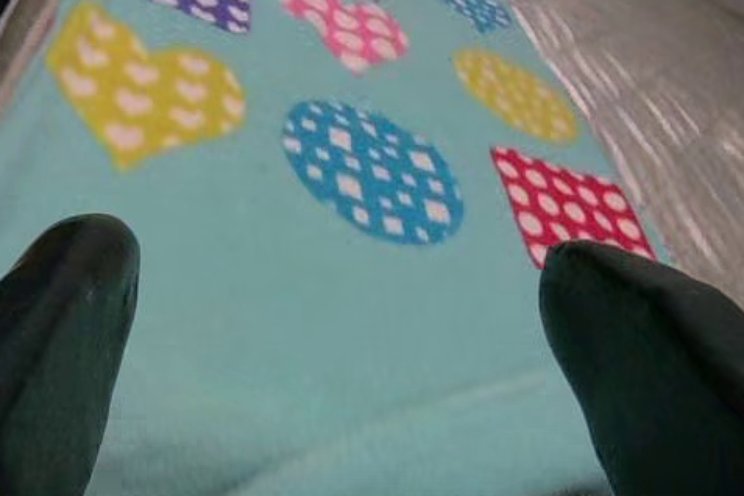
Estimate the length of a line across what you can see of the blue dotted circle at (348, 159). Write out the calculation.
Physical size ~ 12.6 cm
Edge pixels: (286, 125), (459, 222)
Size in the image = sqrt((459 - 286)**2 + (222 - 125)**2) = 198 px
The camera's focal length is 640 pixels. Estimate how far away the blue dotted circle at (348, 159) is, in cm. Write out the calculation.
Depth = focal length * physical size / size in the image = 640 * 12.6 / 198 = 40.7 cm
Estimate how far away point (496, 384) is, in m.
0.306
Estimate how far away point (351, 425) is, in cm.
25.4
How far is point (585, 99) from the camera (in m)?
0.683
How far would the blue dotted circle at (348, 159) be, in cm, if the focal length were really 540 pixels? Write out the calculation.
Depth = focal length * physical size / size in the image = 540 * 12.6 / 198 = 34.4 cm
